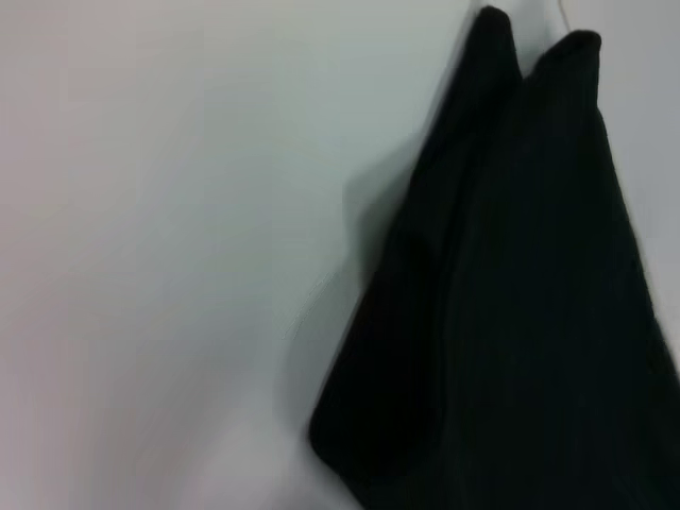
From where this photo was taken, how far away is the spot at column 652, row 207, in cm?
46.1 cm or so.
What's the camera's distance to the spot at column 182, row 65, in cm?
14.6 cm, roughly.
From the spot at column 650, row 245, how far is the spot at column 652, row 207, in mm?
Approximately 28 mm.
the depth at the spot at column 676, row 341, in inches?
Around 20.2 in.
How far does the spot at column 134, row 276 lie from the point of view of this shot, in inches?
It's roughly 5.4 in from the lens.
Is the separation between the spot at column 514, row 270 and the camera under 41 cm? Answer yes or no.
yes
